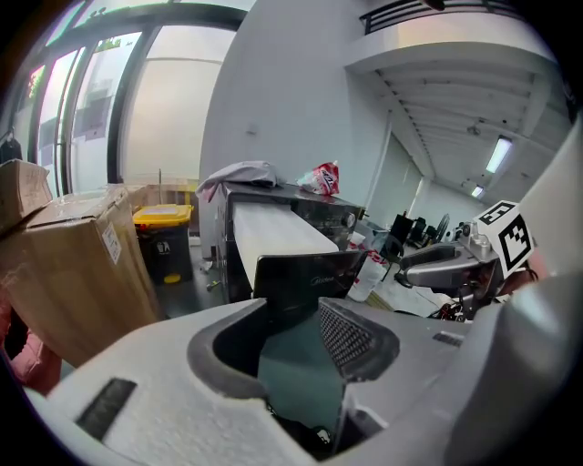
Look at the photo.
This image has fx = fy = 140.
camera to the yellow-lidded bin at x=165, y=232 longer than camera to point x=228, y=226? Return a boolean.
Answer: True
i need the depth for point x=368, y=135
Answer: Point x=368, y=135 sits about 1.55 metres away.
Which one is closer up, point x=415, y=199 or point x=356, y=236?
Answer: Looks like point x=356, y=236.
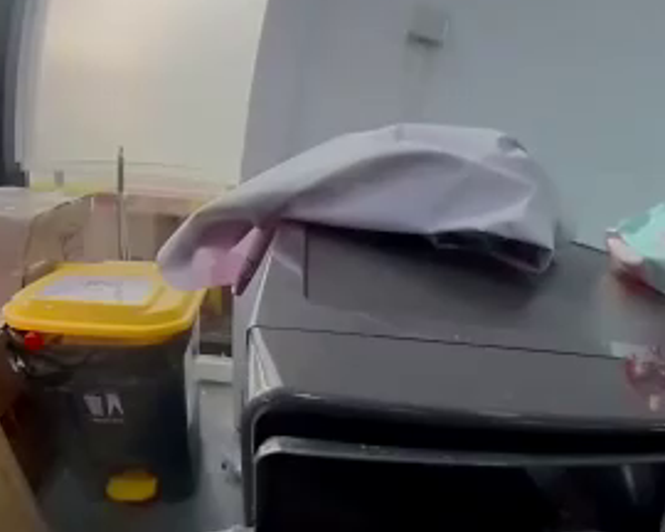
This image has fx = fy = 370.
camera to the dark detergent drawer at x=451, y=523 longer than camera to the white cloth at x=402, y=188? Return a boolean.
Answer: False
i need the depth for point x=274, y=508
Answer: Point x=274, y=508 sits about 0.08 metres away.
Which one is closer up, point x=373, y=355 or point x=158, y=70?
Answer: Looks like point x=373, y=355.
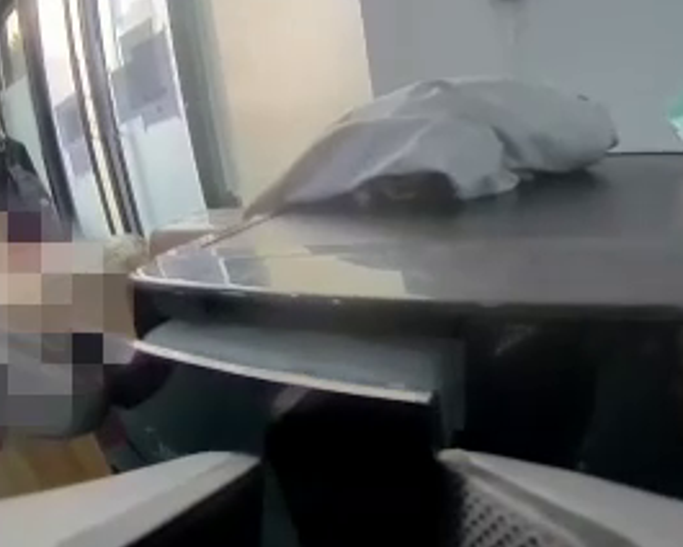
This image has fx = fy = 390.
camera to point x=467, y=298 longer than camera to point x=650, y=3? Return a boolean.
Answer: False
i need the depth for point x=122, y=215
Answer: Point x=122, y=215 sits about 2.16 metres away.
Which one is closer up, point x=547, y=367 or point x=70, y=6?
Answer: Looks like point x=547, y=367.
